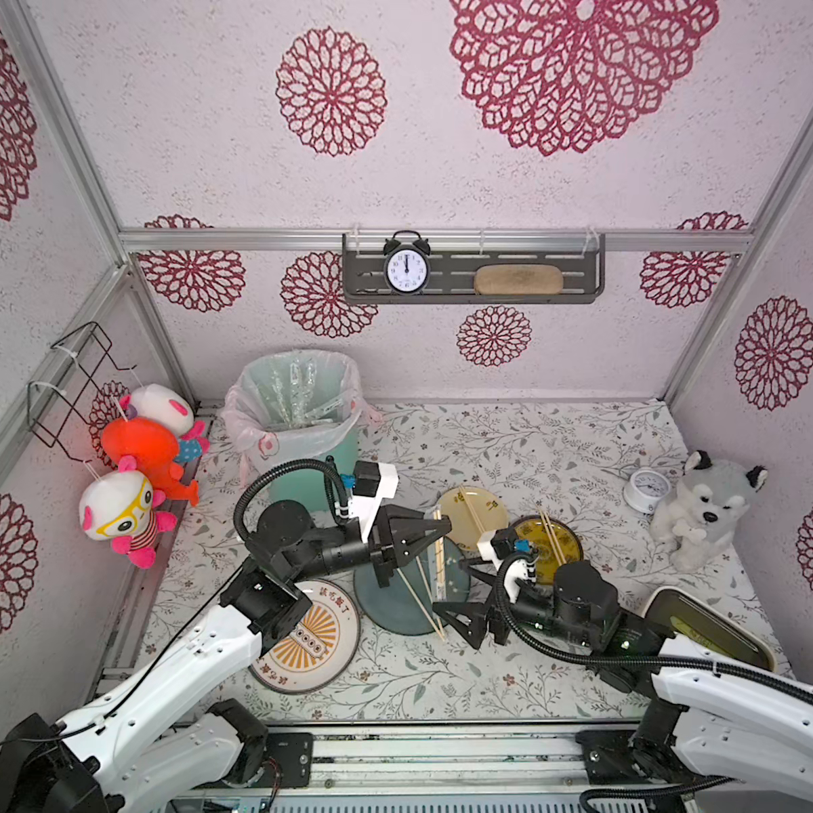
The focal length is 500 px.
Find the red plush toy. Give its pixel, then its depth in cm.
(139, 444), 90.1 cm
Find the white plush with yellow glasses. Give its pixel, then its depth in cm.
(120, 505), 80.7 cm
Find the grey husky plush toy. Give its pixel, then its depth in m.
(696, 522), 0.862 m
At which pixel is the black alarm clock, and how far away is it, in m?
(406, 254), 0.907 m
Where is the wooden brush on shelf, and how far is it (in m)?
(489, 280), 0.925 m
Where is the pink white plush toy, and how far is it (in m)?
(149, 400), 0.956 m
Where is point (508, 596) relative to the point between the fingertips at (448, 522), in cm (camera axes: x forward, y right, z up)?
2.5, 8.0, -9.9
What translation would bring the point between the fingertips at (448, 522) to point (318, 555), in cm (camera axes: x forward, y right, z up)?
-3.8, -15.4, -3.3
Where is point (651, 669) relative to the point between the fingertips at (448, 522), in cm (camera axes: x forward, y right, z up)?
-6.9, 21.9, -15.2
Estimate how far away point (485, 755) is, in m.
0.773
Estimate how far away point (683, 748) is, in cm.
62.5
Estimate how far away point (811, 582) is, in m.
0.855
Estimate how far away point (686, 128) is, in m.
0.820
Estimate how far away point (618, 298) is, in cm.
107.2
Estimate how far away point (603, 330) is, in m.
1.136
